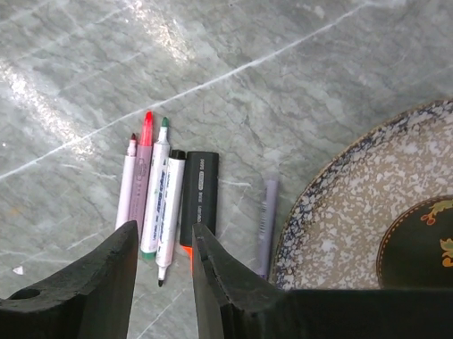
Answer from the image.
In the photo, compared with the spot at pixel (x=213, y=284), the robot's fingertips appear higher.
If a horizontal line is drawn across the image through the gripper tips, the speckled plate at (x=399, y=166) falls above it.
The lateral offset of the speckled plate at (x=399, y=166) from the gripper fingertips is 168 mm right.
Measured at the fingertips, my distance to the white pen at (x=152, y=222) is 125 mm.
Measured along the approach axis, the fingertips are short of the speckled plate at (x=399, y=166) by 94 mm.
